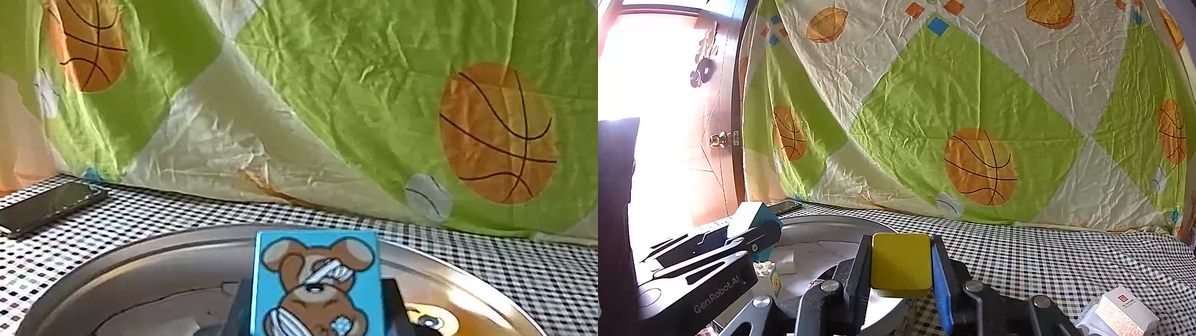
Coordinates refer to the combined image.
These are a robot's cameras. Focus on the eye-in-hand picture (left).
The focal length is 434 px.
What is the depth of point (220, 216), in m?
0.491
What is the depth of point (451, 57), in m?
0.440
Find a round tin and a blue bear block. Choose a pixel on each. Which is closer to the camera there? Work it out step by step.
Round tin: at (61, 322), depth ≈ 20.2 cm
Blue bear block: at (317, 307), depth ≈ 9.9 cm
Comparison: 9.9 < 20.2
Closer to the camera: blue bear block
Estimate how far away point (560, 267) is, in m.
0.440
